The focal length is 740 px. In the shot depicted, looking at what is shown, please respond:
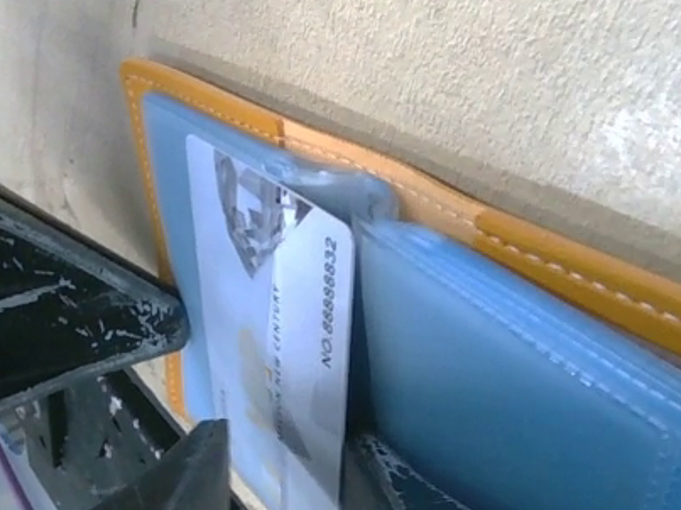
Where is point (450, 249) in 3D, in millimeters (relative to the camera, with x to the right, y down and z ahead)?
(16, -1, 108)

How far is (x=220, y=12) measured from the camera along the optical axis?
0.147 meters

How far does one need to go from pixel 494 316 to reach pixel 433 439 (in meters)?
0.028

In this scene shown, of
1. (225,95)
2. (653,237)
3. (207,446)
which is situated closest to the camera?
(653,237)

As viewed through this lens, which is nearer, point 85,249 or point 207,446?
point 207,446

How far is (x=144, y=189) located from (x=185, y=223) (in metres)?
0.035

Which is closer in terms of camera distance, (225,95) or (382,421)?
(382,421)

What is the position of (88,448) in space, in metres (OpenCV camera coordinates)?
(-0.102, 0.078, 0.285)

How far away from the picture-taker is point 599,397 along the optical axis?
9.0 cm

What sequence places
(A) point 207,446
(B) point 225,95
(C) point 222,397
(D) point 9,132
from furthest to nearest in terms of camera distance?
1. (D) point 9,132
2. (C) point 222,397
3. (B) point 225,95
4. (A) point 207,446

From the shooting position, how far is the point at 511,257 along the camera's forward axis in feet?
0.339

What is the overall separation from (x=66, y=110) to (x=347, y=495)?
15.2cm

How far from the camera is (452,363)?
109 mm

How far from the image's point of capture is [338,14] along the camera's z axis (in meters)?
0.123

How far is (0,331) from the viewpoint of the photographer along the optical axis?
15.9cm

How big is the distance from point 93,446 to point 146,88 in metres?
0.169

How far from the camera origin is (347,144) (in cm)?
12.7

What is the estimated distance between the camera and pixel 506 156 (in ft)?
0.350

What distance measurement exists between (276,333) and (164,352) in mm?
48

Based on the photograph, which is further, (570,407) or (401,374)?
(401,374)

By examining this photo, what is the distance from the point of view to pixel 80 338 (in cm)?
16.9

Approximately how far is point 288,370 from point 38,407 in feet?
0.646

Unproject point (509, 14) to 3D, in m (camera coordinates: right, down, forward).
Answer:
(0.022, -0.031, 0.100)
